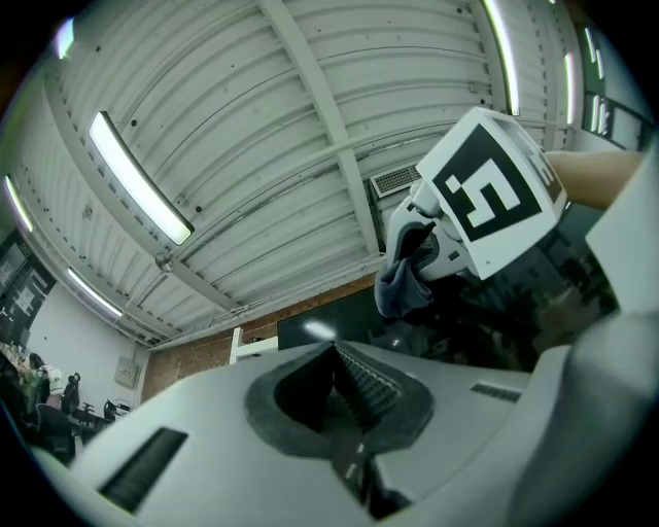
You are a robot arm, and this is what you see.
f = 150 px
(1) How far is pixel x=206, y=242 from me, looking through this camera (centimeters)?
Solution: 131 cm
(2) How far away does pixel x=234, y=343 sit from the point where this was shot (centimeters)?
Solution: 77 cm
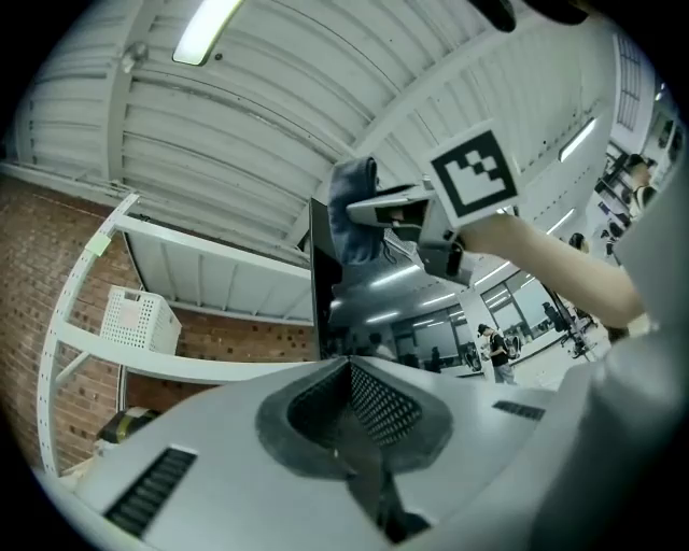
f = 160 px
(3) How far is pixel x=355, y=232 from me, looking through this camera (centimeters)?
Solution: 20 cm
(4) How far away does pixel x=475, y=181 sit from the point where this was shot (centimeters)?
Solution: 9 cm
